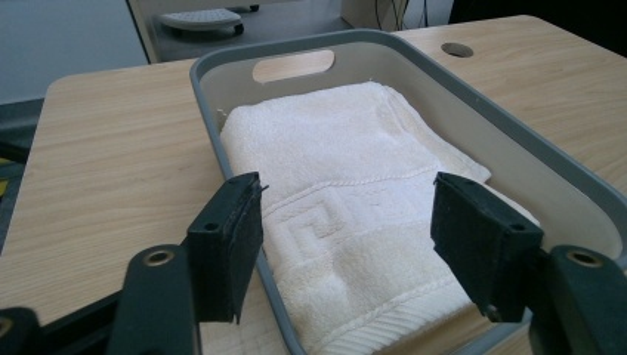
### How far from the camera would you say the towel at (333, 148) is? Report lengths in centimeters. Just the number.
23.7

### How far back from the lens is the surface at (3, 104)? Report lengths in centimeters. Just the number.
111.2

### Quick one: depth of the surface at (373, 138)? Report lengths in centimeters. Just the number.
25.5

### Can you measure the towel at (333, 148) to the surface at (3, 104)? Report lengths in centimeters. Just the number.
142.0

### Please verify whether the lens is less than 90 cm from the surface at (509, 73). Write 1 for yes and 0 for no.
1

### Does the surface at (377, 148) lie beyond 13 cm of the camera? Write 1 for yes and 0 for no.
1

